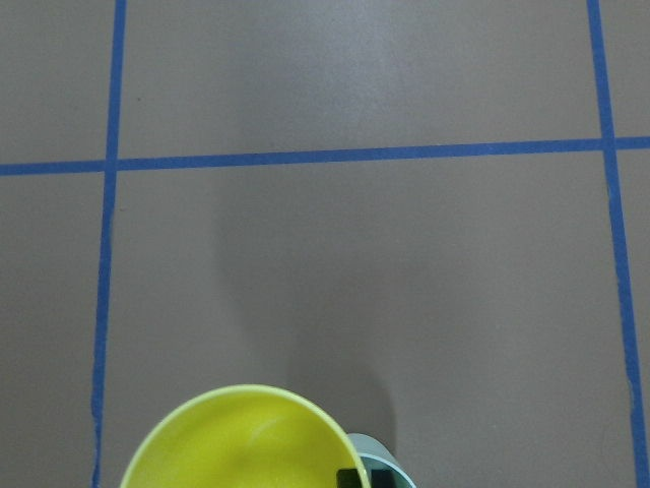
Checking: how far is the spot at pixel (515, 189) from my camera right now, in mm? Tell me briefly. In this image, the depth of the spot at pixel (515, 189) is roughly 372mm.
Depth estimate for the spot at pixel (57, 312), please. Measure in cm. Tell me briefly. The z-distance from the camera to the spot at pixel (57, 312) is 37.6cm.
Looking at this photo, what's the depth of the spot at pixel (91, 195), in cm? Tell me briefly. Looking through the camera, the spot at pixel (91, 195) is about 38.7cm away.
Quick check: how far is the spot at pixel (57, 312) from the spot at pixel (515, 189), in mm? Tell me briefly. The distance separating the spot at pixel (57, 312) and the spot at pixel (515, 189) is roughly 379mm.
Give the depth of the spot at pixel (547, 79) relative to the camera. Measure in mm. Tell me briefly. In this image, the depth of the spot at pixel (547, 79) is roughly 382mm.
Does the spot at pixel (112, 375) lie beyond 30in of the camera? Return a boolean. false
